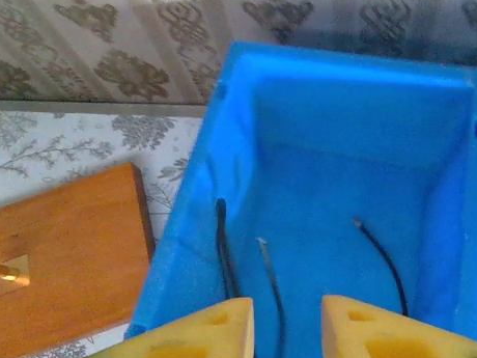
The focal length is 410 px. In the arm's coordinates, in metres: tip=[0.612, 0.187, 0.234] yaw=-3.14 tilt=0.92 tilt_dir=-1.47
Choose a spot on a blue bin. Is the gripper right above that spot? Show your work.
Blue bin: pixel (342, 119)
Going straight down, the gripper lands at: (325, 351)
Error right in the image ~ 0.022 m
Error up in the image ~ 0.137 m
Image right, in the arm's axes = (cos(yaw), sin(yaw)) = (cos(-3.14), sin(-3.14)) = (-1.000, -0.002)
Image up, in the arm's axes = (-sin(yaw), cos(yaw)) = (0.002, -1.000)
Move = error right * image right + error up * image up = 0.022 * (-1.000, -0.002) + 0.137 * (0.002, -1.000) = (-0.022, -0.137) m
Target = tip + move = (0.612, 0.187) + (-0.022, -0.137) = (0.590, 0.050) m
Length of the move = sqrt((-0.022)**2 + (-0.137)**2) = 0.139 m
Lined up (within 0.02 m)? 0.139 >= 0.02, so no
